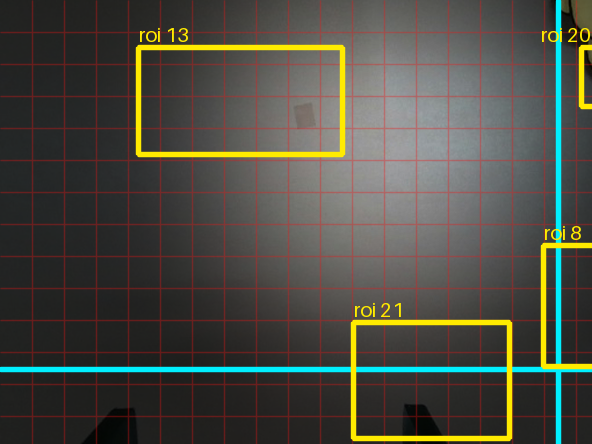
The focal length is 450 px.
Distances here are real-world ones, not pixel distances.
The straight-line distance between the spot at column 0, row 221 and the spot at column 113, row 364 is 0.25 meters.
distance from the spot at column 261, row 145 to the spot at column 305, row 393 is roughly 0.34 meters
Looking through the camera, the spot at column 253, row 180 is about 0.59 meters away.
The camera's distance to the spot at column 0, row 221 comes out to 0.63 meters.
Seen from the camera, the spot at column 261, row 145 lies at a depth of 0.59 meters.
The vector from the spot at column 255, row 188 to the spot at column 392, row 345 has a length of 0.27 meters.
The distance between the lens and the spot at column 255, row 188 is 0.59 meters.
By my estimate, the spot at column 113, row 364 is 0.62 meters from the camera.
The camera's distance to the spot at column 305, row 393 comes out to 0.60 meters.
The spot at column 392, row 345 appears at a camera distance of 0.59 meters.
